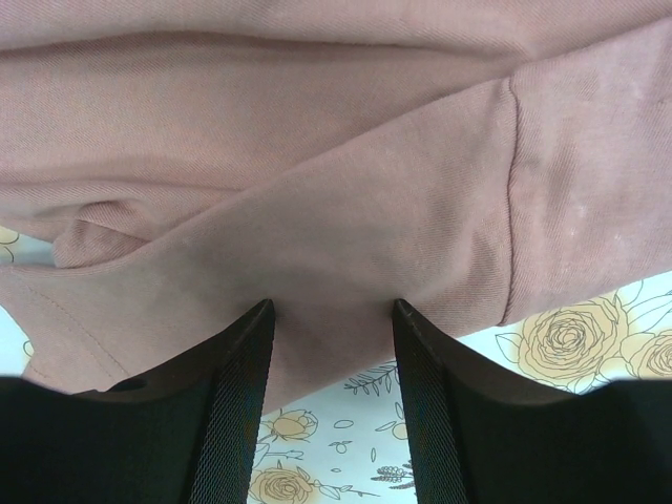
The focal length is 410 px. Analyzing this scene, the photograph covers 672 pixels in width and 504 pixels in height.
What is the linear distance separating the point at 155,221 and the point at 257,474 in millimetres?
123

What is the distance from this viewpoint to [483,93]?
0.391 ft

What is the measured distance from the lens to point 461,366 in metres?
0.086

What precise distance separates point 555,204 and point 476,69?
0.166 ft

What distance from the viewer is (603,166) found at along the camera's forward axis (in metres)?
0.131

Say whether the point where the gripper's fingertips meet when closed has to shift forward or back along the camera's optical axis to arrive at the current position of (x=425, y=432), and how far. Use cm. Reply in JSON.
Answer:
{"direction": "back", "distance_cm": 5.6}

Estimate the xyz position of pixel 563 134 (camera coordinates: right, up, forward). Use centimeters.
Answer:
(7.0, 3.8, 12.7)

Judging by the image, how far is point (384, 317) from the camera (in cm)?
15.1

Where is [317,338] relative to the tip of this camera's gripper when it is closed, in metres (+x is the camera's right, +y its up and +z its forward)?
(-0.006, -0.012, 0.006)

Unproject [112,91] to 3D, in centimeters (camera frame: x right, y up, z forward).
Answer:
(-7.0, 5.2, 12.8)

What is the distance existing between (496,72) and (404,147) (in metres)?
0.035

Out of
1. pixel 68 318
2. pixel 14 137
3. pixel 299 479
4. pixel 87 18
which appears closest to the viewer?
pixel 87 18

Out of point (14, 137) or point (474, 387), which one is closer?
point (474, 387)

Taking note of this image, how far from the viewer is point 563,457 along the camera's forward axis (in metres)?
0.043

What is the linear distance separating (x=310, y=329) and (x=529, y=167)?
9.3 centimetres

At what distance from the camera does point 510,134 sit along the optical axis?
0.123 m

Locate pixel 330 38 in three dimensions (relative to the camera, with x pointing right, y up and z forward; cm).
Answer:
(-0.2, 6.2, 11.7)

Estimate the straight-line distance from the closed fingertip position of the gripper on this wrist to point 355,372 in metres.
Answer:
0.029

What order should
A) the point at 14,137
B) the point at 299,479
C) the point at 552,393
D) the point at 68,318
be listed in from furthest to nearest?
1. the point at 299,479
2. the point at 68,318
3. the point at 14,137
4. the point at 552,393

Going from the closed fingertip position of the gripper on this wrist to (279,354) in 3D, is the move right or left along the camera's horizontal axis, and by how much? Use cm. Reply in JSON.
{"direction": "left", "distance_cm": 2.0}

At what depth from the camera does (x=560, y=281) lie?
13.9 cm

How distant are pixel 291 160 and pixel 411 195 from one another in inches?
1.58

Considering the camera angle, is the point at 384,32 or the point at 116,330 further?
the point at 116,330

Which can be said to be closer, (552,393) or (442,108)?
(552,393)

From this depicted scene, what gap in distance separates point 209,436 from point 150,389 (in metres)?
0.014

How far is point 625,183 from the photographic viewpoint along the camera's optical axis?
0.133 meters

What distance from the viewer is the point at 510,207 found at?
5.33 inches
